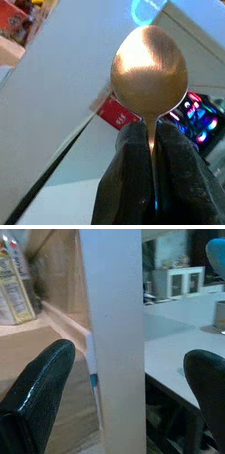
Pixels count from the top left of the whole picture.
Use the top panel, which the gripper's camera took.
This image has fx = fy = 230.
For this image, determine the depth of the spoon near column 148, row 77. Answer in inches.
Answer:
4.4
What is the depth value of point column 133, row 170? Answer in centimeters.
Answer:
6.4
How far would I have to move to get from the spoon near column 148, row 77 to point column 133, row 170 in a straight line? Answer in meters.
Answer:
0.060
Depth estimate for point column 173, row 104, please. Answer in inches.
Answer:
4.4
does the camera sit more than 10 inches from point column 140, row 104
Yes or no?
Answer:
no
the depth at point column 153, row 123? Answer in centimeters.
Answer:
10.9
